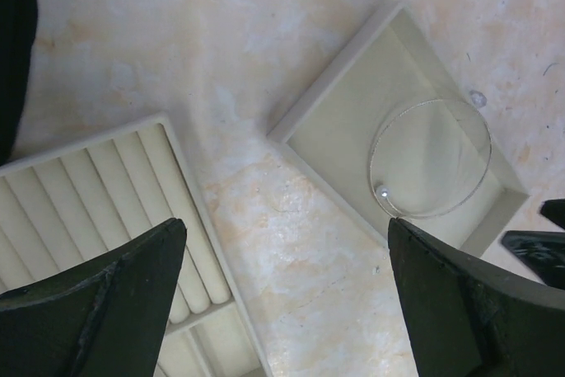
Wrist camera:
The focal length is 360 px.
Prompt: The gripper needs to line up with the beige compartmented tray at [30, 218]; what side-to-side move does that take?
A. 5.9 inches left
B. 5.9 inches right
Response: A

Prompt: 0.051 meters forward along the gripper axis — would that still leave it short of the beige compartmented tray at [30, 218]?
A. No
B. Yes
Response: A

